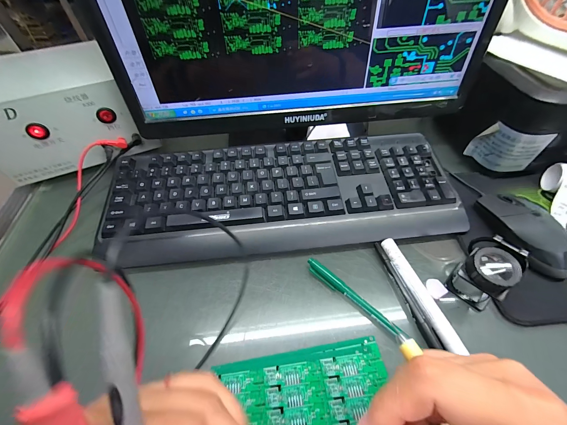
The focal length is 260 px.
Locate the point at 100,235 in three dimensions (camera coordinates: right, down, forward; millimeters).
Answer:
(-211, 26, 301)

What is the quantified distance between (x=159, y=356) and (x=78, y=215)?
0.748ft

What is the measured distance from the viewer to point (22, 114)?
31.6cm

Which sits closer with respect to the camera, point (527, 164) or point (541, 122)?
point (541, 122)

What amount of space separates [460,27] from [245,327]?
40.4 cm

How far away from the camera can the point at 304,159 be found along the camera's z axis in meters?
0.349

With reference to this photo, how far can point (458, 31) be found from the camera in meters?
0.298

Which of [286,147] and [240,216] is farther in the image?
[286,147]

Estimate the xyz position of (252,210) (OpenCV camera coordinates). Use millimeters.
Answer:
(-37, -2, 312)

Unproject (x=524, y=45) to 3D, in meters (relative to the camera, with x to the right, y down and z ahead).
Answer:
(0.330, -0.229, 0.357)

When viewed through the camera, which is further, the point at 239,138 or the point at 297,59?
the point at 297,59

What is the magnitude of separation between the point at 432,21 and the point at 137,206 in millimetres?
402

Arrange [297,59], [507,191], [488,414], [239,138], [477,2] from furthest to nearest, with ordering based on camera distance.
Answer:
[297,59] > [239,138] > [507,191] > [477,2] > [488,414]

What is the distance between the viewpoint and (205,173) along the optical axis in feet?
1.120

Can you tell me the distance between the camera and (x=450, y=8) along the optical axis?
283mm

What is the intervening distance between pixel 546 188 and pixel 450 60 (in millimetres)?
220

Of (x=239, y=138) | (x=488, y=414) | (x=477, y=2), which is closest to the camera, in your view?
(x=488, y=414)

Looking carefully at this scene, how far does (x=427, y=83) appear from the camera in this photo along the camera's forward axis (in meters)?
0.338

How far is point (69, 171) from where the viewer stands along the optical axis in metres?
0.394

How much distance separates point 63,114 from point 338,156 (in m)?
0.357

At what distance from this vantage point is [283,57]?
575mm

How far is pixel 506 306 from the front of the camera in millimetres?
265

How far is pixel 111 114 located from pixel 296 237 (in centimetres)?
30.3
